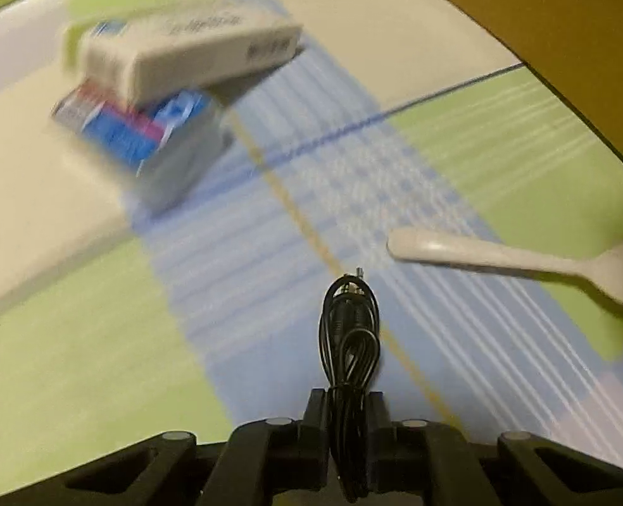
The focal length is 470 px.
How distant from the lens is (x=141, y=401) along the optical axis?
170 mm

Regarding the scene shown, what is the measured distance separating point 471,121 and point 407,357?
0.144 metres

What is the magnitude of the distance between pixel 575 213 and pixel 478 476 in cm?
19.0

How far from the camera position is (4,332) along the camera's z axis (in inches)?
7.15

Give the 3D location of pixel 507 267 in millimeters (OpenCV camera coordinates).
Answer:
(86, 5, 197)

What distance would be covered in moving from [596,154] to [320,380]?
208 millimetres

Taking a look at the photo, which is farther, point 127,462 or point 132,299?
point 132,299

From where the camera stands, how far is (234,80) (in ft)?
0.837

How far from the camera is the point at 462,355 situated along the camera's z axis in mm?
180

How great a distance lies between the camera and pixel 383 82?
26.2 cm

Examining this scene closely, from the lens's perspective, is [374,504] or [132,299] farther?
[132,299]

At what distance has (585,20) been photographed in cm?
21.8

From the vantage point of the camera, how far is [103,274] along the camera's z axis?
0.197m

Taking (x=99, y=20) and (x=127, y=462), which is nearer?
(x=127, y=462)

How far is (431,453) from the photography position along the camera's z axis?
0.084m

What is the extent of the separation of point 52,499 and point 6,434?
0.436ft

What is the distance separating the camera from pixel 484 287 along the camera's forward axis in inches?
7.72

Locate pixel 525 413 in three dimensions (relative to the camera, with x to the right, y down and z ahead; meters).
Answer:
(0.084, 0.063, 0.167)

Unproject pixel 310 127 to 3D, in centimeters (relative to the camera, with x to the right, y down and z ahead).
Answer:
(-0.1, -6.5, 24.1)

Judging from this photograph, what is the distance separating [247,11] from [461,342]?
0.693ft

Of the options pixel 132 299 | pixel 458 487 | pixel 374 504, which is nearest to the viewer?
pixel 458 487

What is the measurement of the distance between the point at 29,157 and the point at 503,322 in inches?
10.27

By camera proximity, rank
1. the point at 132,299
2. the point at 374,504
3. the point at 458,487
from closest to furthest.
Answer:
the point at 458,487, the point at 374,504, the point at 132,299
